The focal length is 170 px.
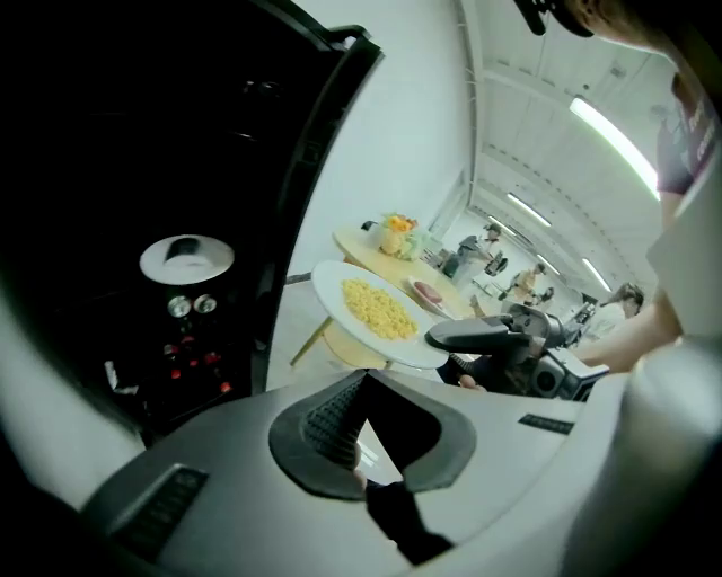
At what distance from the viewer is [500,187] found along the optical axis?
313.7 cm

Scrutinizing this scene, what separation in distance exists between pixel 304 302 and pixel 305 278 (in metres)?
0.28

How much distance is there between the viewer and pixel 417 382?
3.34 inches

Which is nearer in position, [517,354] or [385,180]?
[517,354]

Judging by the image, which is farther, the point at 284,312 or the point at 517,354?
the point at 284,312

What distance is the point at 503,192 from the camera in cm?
318.0

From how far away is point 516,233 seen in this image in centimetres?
365.8

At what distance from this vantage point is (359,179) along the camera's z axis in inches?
44.31

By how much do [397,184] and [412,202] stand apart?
59.9 centimetres

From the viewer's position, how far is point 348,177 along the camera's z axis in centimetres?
103.6

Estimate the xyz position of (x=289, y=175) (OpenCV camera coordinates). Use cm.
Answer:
(-9.2, -13.9, 17.9)

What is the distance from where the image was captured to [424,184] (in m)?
1.94

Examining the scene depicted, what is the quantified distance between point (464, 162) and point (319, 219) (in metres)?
3.12

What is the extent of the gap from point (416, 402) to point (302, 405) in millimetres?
51

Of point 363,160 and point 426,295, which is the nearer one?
point 426,295

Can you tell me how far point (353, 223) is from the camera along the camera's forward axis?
57.29 inches

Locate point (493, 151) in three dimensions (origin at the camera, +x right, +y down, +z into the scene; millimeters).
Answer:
(2385, -2499, 2174)
